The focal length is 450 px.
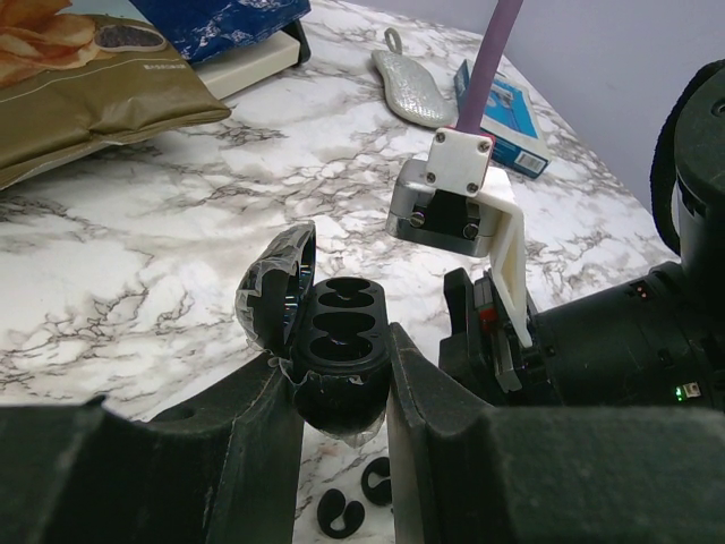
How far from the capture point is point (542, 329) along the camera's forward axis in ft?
0.584

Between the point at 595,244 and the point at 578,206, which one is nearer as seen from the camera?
the point at 595,244

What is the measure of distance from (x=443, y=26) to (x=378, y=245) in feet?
1.996

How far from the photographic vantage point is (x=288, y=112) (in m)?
0.452

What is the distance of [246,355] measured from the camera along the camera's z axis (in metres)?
0.280

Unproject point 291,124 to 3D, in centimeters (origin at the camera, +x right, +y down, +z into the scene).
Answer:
(-7.4, -15.3, 44.2)

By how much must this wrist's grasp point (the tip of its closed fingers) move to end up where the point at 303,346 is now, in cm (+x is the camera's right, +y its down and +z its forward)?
(-0.9, -0.2, -4.0)

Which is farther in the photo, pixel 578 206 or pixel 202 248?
pixel 578 206

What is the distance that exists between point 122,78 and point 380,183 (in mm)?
235

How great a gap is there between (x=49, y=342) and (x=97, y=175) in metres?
0.135

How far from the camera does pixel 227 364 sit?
27.2 centimetres

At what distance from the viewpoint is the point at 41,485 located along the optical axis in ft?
0.102

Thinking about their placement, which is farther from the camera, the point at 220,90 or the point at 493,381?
the point at 220,90

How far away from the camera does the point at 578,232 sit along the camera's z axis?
0.547 m

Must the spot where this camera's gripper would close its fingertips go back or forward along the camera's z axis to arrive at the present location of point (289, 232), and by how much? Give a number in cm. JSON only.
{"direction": "back", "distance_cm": 2.7}

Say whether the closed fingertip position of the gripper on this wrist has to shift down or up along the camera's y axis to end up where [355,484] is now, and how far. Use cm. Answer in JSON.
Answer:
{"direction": "down", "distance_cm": 10.3}

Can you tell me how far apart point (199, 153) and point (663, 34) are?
70.5 centimetres

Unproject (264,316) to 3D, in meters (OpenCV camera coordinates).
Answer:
(-0.022, 0.009, 0.097)

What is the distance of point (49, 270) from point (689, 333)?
321 millimetres

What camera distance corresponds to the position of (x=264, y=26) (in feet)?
1.307

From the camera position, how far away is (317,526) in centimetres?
23.8

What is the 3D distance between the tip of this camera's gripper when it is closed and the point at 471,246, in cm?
5.4

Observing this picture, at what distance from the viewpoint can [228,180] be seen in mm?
363

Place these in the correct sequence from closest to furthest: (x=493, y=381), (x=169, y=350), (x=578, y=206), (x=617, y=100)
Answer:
(x=493, y=381), (x=169, y=350), (x=578, y=206), (x=617, y=100)

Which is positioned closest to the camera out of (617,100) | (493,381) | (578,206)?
(493,381)

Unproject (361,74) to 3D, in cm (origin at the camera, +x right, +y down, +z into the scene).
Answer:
(-0.5, -26.0, 56.5)
